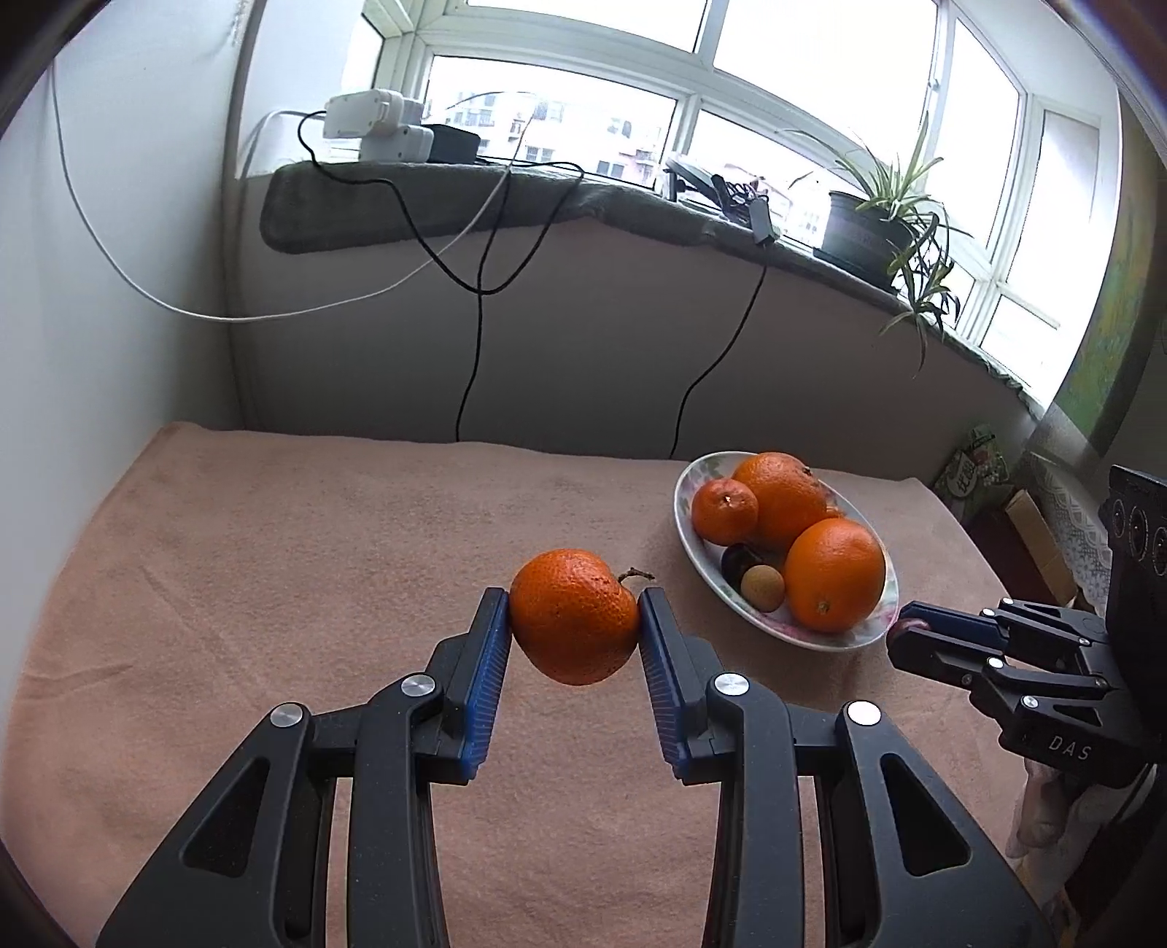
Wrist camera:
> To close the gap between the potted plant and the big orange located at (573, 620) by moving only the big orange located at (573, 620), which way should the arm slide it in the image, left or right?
right
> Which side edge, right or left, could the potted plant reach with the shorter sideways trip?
right
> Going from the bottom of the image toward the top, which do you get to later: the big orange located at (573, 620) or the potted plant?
the potted plant
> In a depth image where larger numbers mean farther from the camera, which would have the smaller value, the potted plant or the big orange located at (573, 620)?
the big orange
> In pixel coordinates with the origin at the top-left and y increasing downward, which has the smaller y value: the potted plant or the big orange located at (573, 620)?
the potted plant
